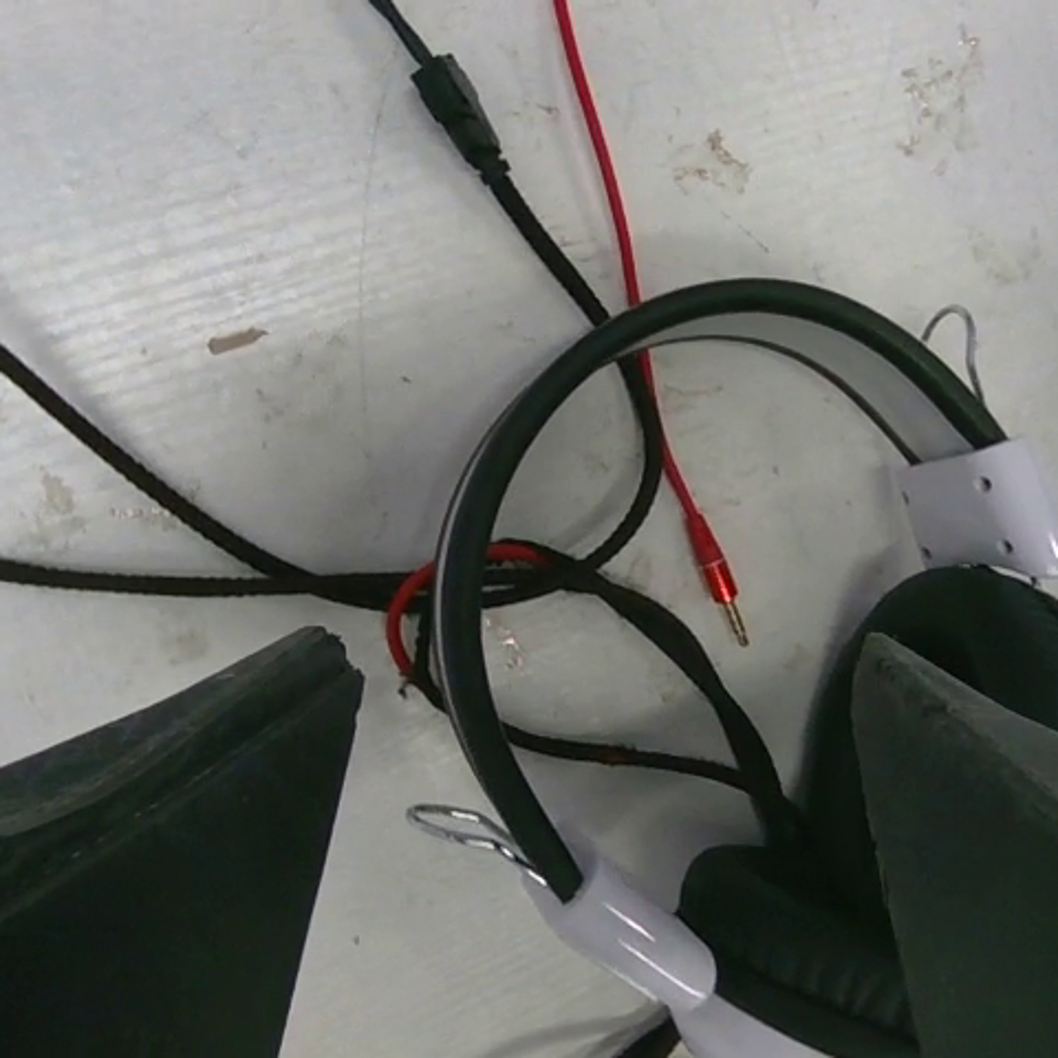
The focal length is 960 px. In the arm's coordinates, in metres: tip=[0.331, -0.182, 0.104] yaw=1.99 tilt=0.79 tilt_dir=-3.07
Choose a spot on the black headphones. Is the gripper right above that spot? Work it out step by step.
Black headphones: pixel (765, 964)
Where the gripper would land: (491, 556)
Error right in the image: about 0.045 m
Error up in the image: about -0.079 m
Image right, in the arm's axes = (cos(yaw), sin(yaw)) = (cos(1.99), sin(1.99)) = (-0.407, 0.913)
Image up, in the arm's axes = (-sin(yaw), cos(yaw)) = (-0.913, -0.407)
Move = error right * image right + error up * image up = 0.045 * (-0.407, 0.913) + (-0.079) * (-0.913, -0.407) = (0.054, 0.073) m
Target = tip + move = (0.331, -0.182) + (0.054, 0.073) = (0.385, -0.109) m
Length of the move = sqrt(0.054^2 + 0.073^2) = 0.091 m
Lined up (within 0.02 m)? 0.091 >= 0.02, so no
